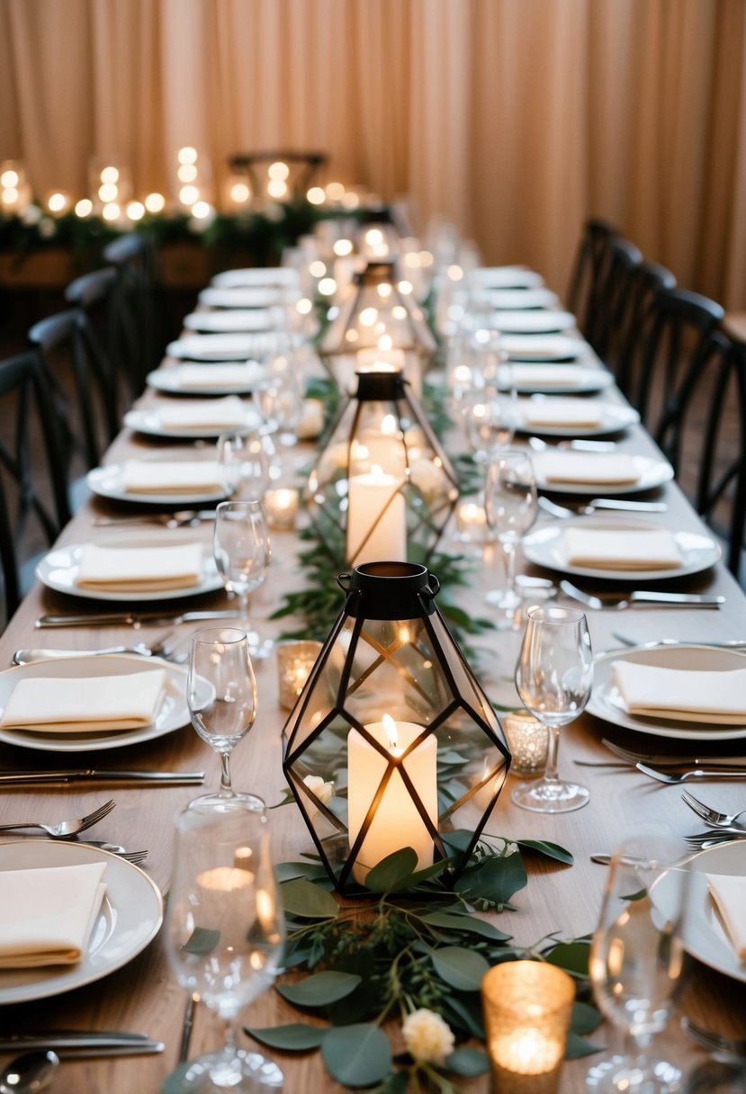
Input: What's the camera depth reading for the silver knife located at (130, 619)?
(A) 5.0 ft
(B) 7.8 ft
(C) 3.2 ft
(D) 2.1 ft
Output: B
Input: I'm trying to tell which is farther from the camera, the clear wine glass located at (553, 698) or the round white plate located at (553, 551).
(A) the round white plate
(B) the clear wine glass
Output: A
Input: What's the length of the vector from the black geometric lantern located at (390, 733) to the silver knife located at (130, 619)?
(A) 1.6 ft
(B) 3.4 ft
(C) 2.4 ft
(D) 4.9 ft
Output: C
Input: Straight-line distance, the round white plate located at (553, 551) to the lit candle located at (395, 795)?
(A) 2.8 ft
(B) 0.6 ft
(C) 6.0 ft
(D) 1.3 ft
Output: A
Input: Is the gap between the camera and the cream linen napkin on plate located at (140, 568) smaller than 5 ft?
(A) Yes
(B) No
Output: B
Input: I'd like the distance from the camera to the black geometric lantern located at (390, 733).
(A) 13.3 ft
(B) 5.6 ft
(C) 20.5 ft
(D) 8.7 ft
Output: B
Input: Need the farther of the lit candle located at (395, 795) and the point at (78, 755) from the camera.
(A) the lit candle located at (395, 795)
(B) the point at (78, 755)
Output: B
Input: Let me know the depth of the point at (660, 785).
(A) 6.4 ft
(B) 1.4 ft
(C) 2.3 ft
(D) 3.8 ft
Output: A
